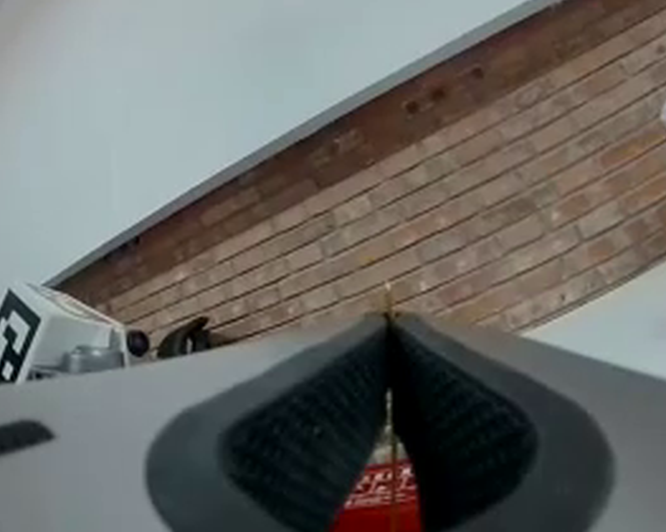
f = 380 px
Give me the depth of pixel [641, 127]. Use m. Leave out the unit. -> 0.693
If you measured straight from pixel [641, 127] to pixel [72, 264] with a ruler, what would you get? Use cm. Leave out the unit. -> 187.3
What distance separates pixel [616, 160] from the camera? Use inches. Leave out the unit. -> 29.0
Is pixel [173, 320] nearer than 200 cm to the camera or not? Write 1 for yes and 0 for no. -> 1
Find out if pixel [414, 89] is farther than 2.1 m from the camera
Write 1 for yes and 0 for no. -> 0
